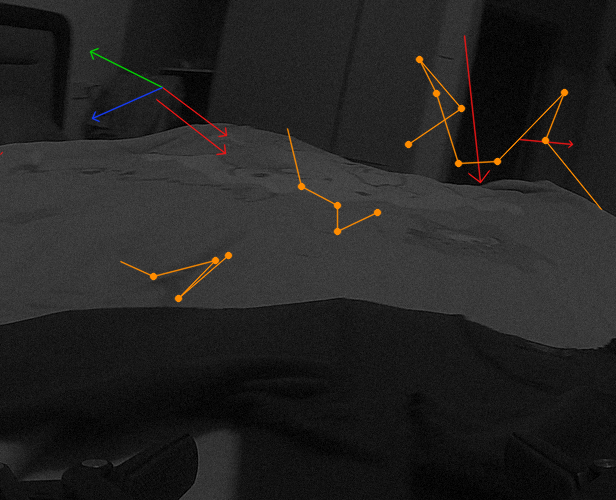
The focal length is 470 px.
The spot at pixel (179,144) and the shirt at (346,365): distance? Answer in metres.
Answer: Around 1.13 m
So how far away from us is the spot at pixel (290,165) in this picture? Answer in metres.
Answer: Around 1.35 m
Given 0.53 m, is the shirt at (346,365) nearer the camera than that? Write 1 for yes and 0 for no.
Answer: 1
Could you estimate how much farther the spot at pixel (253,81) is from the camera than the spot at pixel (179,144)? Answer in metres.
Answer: Around 1.47 m
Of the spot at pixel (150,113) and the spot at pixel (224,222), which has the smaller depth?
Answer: The spot at pixel (224,222)
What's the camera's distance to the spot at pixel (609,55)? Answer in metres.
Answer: Around 2.21 m
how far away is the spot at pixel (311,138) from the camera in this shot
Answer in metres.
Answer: Around 2.80 m
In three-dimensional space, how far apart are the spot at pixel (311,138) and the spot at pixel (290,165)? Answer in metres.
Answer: Around 1.51 m
